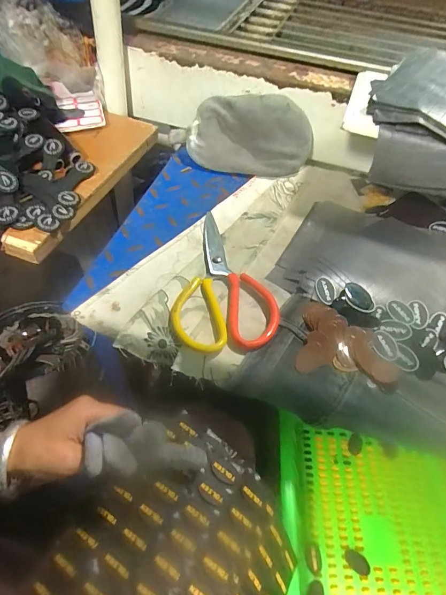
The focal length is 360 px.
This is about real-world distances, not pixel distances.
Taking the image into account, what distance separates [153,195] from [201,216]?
0.285 ft

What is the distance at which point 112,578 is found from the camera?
0.940 feet

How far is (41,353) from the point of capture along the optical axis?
0.76 meters

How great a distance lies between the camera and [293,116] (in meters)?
0.54

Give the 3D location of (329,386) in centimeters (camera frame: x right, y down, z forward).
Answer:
(11.0, 9.2, 36.8)

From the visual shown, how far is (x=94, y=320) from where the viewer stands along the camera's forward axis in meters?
0.41

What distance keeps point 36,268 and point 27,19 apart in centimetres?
94.2

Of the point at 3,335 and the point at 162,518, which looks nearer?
the point at 162,518

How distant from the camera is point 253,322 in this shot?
0.41m

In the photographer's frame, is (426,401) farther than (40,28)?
No

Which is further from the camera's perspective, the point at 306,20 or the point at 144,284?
the point at 306,20

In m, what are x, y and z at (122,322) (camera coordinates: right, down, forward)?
(-0.114, 0.029, 0.403)

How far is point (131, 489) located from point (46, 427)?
96 millimetres

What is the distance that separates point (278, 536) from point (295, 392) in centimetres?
14.2

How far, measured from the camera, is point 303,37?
0.69 m

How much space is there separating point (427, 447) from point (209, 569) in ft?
0.79

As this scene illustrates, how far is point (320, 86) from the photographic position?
511 mm

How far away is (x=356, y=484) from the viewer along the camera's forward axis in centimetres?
52.3

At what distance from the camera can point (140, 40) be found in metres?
0.53

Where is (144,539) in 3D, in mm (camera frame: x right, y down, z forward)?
(-67, 207, 306)

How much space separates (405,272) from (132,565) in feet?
1.44

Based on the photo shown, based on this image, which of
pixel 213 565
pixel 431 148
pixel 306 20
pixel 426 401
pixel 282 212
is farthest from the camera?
pixel 306 20

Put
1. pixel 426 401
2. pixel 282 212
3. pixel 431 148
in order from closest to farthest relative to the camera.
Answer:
1. pixel 426 401
2. pixel 431 148
3. pixel 282 212
